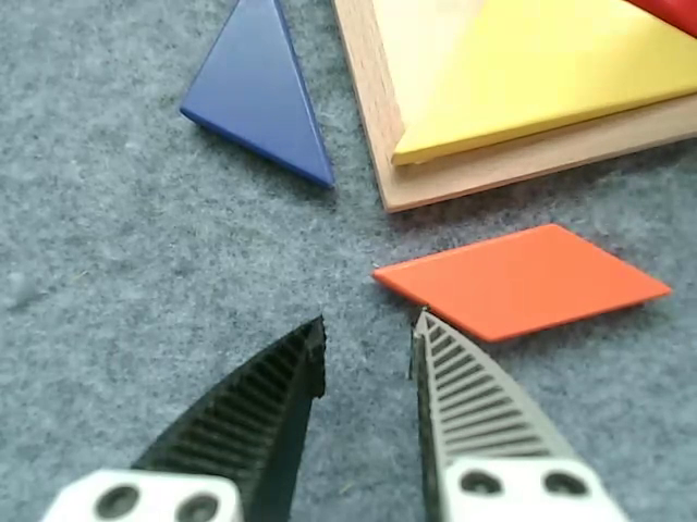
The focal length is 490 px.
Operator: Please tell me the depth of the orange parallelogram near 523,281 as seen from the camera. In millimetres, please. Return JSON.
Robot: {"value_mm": 123}
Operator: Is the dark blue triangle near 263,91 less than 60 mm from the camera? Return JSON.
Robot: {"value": false}
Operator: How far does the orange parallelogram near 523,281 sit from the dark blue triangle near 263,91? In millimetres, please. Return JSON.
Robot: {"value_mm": 83}
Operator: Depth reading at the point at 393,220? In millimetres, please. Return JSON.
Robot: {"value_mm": 135}
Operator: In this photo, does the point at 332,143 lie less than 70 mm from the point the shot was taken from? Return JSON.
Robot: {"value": false}
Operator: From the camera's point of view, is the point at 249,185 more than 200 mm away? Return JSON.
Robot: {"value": false}
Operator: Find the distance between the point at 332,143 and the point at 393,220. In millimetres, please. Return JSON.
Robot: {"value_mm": 28}
